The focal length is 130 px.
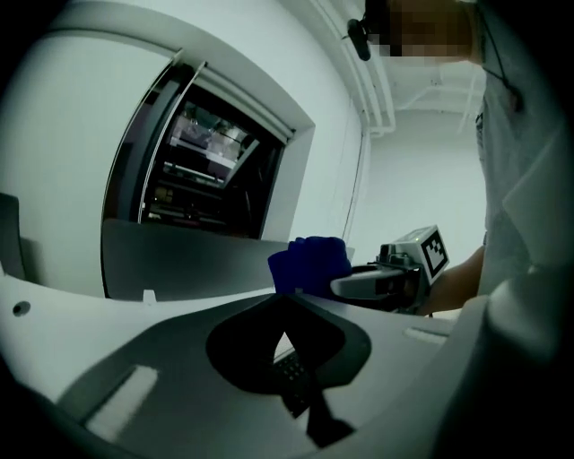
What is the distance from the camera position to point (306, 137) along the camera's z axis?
2.667ft

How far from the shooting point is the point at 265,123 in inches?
29.45

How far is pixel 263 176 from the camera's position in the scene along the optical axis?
0.987 meters

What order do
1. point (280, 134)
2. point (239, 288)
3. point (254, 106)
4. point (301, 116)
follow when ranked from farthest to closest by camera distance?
point (280, 134) → point (301, 116) → point (254, 106) → point (239, 288)

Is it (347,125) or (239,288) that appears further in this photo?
(347,125)

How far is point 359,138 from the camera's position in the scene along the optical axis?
152.8cm

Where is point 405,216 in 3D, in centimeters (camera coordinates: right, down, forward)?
(152.2, -14.4, 138.0)

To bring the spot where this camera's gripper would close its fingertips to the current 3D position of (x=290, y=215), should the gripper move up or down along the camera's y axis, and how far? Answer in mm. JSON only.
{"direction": "up", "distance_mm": 129}

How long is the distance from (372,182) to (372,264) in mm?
1979

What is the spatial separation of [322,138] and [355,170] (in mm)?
946

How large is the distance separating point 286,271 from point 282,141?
0.979m

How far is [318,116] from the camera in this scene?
0.795 m

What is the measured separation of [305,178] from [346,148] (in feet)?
2.845

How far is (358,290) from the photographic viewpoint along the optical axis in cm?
14.3

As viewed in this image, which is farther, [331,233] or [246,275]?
[331,233]

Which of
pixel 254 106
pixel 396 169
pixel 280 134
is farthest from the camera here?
pixel 396 169

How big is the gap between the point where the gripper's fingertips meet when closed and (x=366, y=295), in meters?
0.099

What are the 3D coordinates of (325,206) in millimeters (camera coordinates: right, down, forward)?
(328, -176, 1084)

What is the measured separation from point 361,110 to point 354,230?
1714 mm

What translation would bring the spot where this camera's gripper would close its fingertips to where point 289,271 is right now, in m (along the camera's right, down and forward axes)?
(-0.003, 0.005, 0.068)

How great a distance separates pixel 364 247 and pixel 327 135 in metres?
1.424

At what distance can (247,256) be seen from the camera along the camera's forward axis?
0.525 m

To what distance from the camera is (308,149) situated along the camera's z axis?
78.7cm

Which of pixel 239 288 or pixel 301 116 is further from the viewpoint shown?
pixel 301 116

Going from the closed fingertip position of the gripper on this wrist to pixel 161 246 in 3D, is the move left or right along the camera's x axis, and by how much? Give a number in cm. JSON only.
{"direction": "left", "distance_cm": 35.8}

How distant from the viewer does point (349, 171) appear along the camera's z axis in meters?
1.397

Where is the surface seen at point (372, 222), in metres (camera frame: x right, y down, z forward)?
(1.166, -0.069, 1.630)
